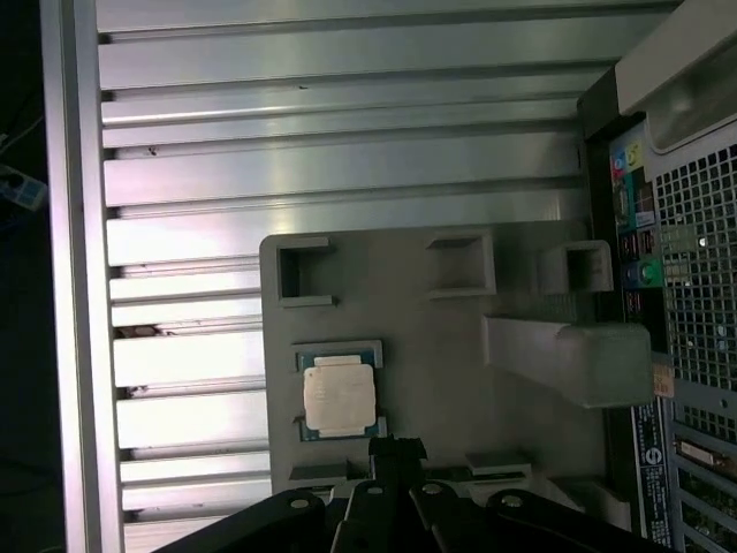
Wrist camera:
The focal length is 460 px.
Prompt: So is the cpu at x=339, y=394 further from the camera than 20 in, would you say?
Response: no

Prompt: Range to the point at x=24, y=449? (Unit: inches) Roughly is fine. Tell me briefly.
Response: The range from the camera to the point at x=24, y=449 is 42 in.

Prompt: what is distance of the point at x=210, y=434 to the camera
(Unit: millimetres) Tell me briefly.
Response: The distance from the camera to the point at x=210, y=434 is 296 mm.

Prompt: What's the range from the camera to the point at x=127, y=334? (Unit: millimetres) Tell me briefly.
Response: The point at x=127, y=334 lies at roughly 299 mm from the camera.

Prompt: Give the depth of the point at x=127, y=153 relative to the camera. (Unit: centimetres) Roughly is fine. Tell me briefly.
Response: Along the camera's viewing axis, the point at x=127, y=153 is 30 cm out.

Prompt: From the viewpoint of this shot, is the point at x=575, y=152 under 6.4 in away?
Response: no

